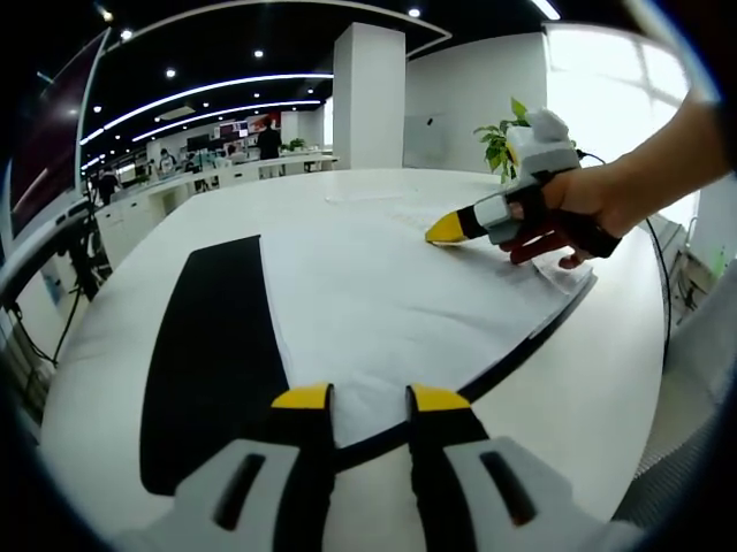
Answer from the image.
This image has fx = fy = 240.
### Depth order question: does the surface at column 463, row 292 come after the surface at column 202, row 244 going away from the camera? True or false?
false

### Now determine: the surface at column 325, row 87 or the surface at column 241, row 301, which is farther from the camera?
surface at column 325, row 87

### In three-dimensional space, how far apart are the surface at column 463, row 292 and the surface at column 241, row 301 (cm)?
18.9

